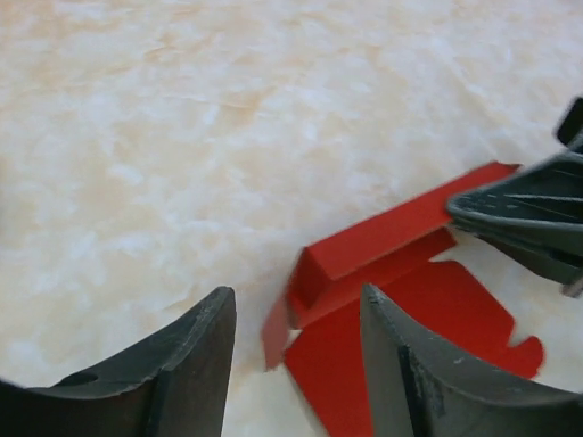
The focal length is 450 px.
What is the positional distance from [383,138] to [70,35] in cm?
28.2

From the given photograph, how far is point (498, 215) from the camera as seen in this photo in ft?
0.826

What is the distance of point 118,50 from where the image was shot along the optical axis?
385 mm

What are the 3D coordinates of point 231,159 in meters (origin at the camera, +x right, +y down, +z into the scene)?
(-0.046, -0.045, 0.349)

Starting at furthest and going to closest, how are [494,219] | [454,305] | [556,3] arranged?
1. [556,3]
2. [454,305]
3. [494,219]

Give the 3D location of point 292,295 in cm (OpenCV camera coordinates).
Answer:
(0.0, 4.4, 25.0)

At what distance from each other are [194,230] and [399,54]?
292 millimetres

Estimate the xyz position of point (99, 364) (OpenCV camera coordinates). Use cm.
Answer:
(-3.7, 2.8, 8.3)

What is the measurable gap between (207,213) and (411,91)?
9.52 inches

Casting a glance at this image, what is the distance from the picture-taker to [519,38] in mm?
525

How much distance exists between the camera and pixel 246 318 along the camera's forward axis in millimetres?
285

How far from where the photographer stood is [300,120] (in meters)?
0.385

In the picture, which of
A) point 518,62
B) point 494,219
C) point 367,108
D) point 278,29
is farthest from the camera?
point 518,62

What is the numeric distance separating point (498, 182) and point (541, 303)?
13.3cm

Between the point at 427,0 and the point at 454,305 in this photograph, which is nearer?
the point at 454,305

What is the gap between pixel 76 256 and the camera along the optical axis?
0.284 m

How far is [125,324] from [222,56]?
0.837ft

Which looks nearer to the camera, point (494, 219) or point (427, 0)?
point (494, 219)

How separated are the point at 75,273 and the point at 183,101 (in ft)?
0.546

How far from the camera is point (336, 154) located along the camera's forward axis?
0.373 metres

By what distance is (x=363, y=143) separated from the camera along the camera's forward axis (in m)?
0.386

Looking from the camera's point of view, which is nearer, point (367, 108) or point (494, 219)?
point (494, 219)

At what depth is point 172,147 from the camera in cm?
34.4
